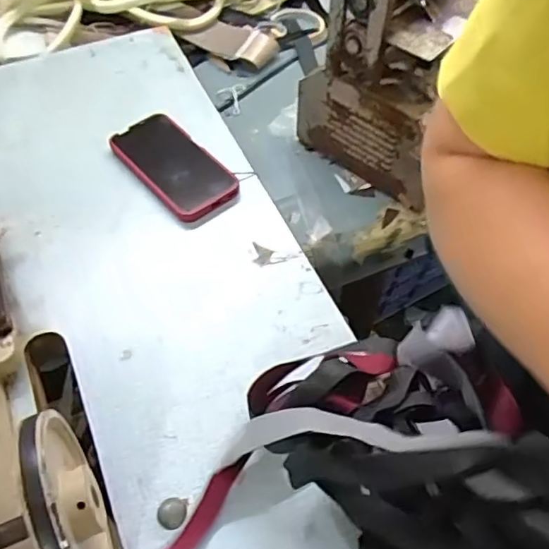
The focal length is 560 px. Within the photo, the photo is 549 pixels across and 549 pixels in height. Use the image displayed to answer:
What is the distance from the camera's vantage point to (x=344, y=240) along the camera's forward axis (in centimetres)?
67.7

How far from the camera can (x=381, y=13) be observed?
56.5cm

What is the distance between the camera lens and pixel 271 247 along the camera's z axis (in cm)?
58.8

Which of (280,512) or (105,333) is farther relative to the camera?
(105,333)

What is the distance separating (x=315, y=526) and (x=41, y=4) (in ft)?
2.891

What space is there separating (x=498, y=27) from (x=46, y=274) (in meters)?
0.482

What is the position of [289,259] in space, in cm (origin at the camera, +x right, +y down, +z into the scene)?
(1.6, -1.6, 58.2)

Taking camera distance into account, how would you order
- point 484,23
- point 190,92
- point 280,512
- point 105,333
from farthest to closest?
point 190,92
point 105,333
point 280,512
point 484,23

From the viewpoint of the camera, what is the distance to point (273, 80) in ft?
2.850

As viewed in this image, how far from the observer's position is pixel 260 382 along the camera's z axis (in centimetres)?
47.0

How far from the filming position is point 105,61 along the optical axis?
782mm

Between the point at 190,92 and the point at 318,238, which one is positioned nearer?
the point at 318,238

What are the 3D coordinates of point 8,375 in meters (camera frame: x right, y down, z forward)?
(-0.237, 0.090, 0.498)

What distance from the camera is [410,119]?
61.8 centimetres

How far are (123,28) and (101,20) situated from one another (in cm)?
3.3

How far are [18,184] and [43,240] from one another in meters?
0.098

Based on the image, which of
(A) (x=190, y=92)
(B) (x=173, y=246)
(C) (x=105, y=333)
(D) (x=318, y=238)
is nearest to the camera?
(C) (x=105, y=333)

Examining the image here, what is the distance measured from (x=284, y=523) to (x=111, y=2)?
0.780 m

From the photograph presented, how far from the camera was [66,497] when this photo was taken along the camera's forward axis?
34.3 centimetres

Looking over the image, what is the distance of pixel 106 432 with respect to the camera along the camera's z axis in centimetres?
47.0

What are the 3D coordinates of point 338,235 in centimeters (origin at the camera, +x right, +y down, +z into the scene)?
(7.7, -4.7, 67.9)

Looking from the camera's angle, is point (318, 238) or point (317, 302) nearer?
point (317, 302)

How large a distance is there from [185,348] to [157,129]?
0.986ft
